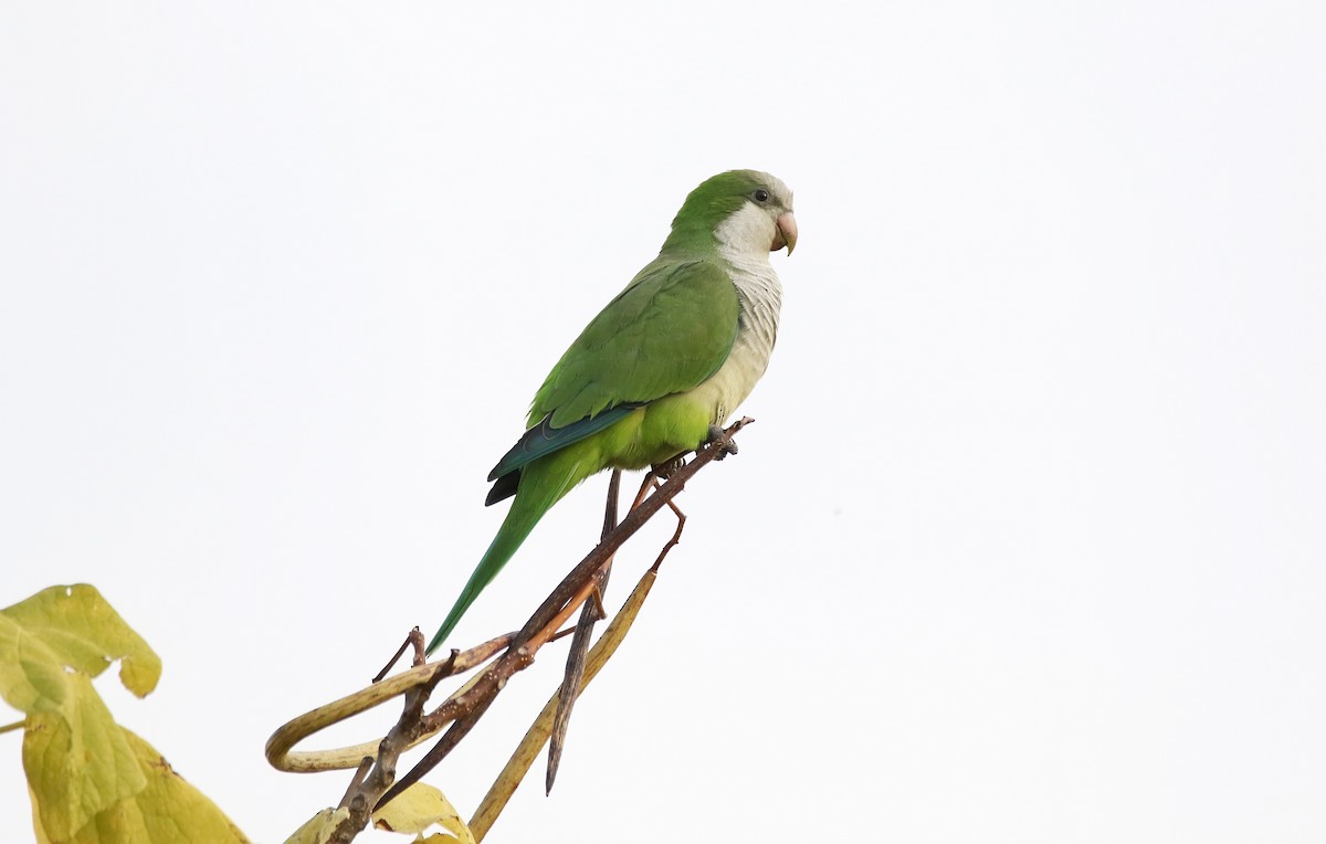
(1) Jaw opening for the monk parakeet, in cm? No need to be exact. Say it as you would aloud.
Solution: Eight centimetres.
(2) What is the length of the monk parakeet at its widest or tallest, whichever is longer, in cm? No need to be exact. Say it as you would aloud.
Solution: Twenty-eight centimetres.
